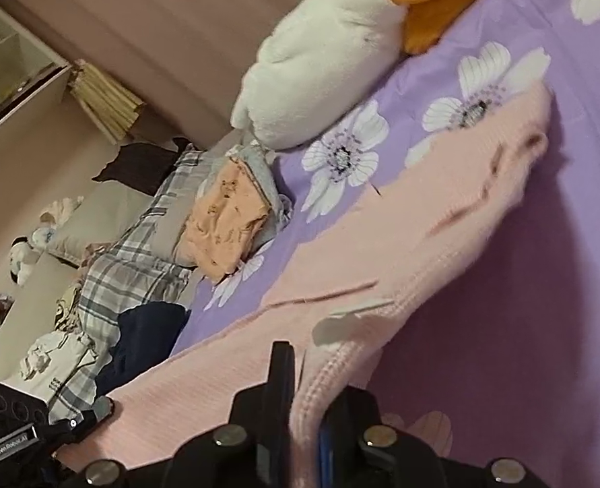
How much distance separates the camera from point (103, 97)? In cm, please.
171.5 cm.
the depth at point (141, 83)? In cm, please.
176.7 cm.
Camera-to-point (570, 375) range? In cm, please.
19.1 cm.
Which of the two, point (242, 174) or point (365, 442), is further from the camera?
Point (242, 174).
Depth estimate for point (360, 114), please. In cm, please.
69.2 cm.
